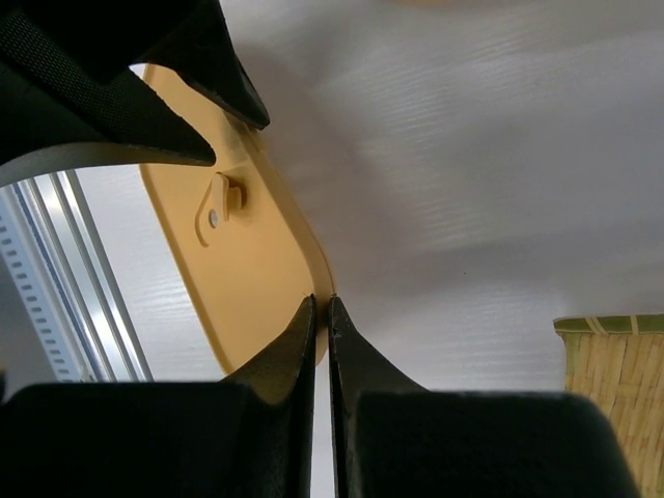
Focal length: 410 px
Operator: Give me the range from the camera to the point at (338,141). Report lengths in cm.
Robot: approximately 20.6 cm
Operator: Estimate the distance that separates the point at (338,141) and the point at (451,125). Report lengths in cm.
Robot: approximately 5.6 cm
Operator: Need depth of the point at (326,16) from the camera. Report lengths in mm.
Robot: approximately 190 mm
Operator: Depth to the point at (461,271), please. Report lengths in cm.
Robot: approximately 20.0 cm
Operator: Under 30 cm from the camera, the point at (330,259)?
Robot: yes
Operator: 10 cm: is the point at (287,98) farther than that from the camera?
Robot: yes
